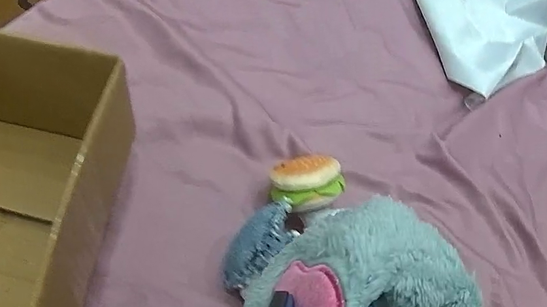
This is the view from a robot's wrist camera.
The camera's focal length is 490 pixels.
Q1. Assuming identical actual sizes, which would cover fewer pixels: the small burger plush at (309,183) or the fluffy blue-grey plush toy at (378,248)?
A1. the small burger plush

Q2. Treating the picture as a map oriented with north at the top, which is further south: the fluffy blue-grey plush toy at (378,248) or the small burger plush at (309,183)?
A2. the fluffy blue-grey plush toy

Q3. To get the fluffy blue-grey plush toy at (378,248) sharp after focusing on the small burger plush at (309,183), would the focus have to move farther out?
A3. no

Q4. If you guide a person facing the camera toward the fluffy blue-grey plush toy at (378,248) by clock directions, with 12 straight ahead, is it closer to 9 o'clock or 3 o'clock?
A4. 9 o'clock

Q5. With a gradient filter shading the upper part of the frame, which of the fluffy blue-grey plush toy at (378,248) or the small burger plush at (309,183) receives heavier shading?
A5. the small burger plush

